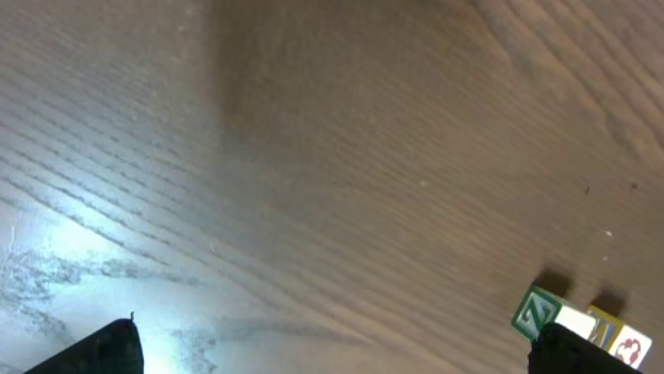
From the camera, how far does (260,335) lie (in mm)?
261

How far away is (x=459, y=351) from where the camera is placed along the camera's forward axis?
299 mm

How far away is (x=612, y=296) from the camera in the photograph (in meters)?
0.32

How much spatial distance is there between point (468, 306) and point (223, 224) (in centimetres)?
15.9

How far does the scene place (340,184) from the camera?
0.25 metres

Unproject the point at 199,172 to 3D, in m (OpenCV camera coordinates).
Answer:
(-0.065, -0.007, 0.233)

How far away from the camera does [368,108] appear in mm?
249

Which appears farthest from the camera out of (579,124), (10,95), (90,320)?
(579,124)

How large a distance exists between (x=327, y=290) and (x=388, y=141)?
89 millimetres

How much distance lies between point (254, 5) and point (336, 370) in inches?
8.08

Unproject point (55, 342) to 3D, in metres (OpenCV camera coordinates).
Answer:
(-0.136, 0.077, 0.233)

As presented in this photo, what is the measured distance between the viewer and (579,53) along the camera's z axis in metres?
0.28

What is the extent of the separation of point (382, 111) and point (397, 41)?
0.04m

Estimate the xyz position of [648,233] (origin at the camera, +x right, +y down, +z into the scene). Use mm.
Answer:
(218, 32, 321)

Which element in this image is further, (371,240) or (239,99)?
(371,240)

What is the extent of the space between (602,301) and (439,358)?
12.5 centimetres

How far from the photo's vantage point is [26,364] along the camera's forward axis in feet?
0.76

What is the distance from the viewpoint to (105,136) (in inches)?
8.60

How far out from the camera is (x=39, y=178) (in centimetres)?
21.5

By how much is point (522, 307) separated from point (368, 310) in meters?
0.10

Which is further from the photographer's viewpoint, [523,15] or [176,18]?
[523,15]

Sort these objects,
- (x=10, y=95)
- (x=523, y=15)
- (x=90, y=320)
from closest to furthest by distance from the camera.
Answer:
1. (x=10, y=95)
2. (x=90, y=320)
3. (x=523, y=15)
